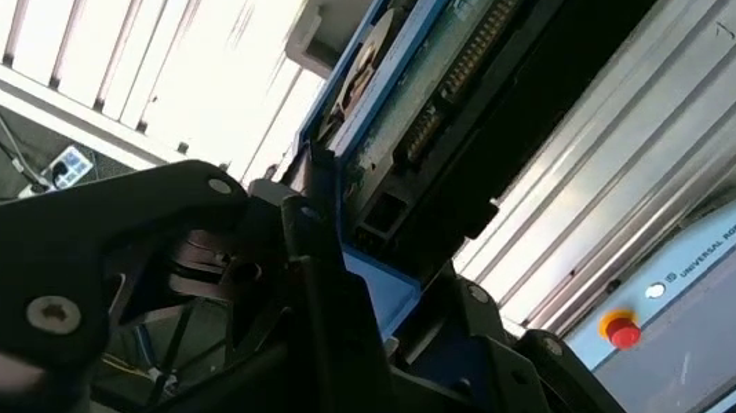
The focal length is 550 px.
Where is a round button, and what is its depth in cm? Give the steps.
Pixel: (622, 331)
Edges: (611, 321), (635, 344)
Size in pixels = sqrt((635 - 611)**2 + (344 - 321)**2) = 33 px
True size ~ 3.1 cm
Depth = focal length * true size / size in pixels = 550 * 3.1 / 33 = 51.7 cm
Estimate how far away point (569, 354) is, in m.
0.119
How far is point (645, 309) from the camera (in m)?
0.531
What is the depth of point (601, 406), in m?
0.105
